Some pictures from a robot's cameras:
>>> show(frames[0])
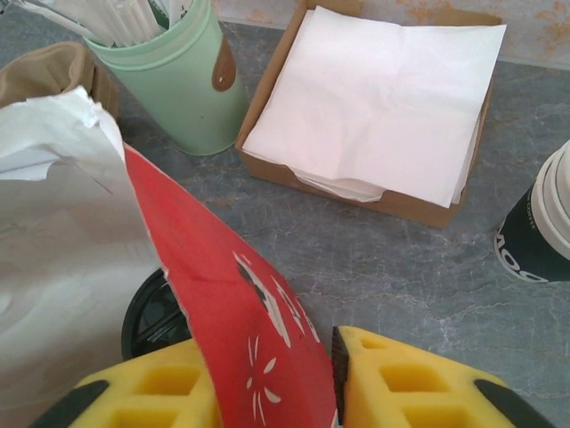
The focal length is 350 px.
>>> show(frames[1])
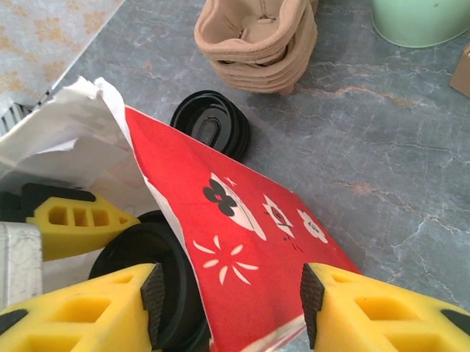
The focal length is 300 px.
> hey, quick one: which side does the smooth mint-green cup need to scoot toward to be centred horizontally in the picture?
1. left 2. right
1. left
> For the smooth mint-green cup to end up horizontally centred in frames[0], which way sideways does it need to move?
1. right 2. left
1. right
